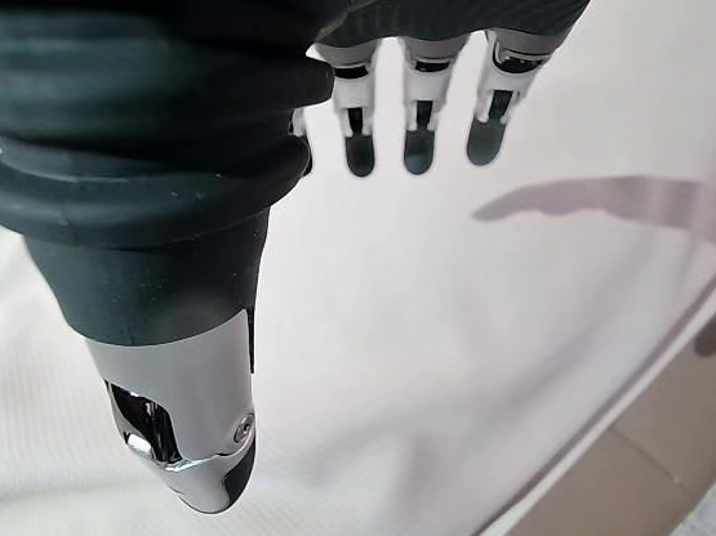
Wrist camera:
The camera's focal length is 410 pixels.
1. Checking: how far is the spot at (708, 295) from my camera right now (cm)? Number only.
36.6
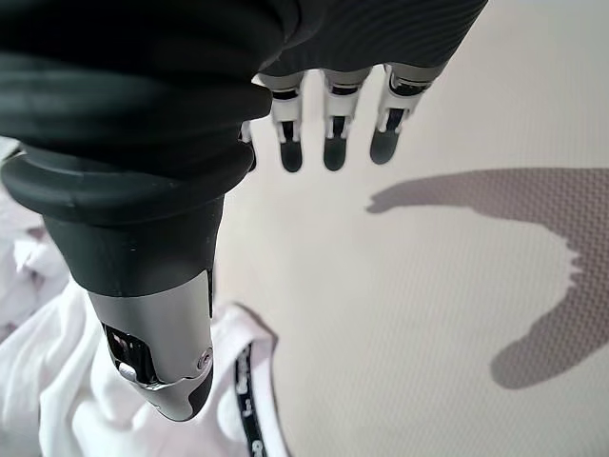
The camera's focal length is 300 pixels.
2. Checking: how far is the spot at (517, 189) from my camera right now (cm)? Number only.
21.4
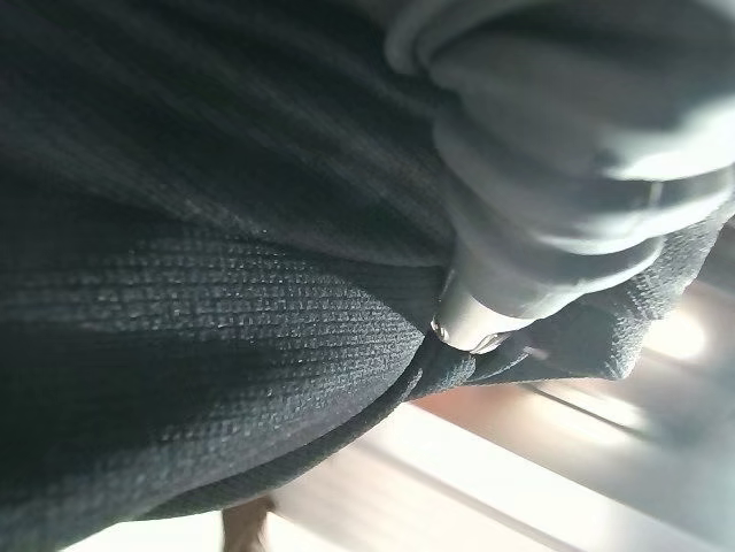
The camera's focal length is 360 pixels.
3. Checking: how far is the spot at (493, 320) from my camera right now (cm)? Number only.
8.4
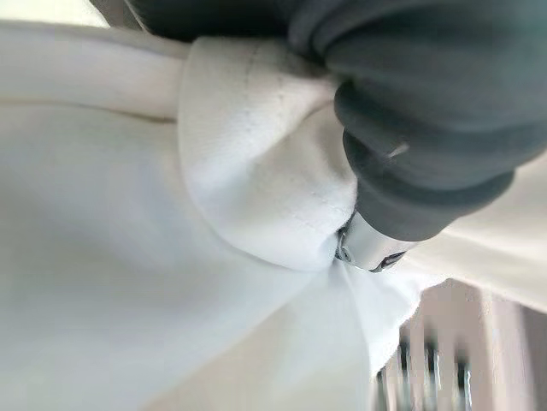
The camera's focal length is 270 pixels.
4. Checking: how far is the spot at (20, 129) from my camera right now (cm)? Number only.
8.2
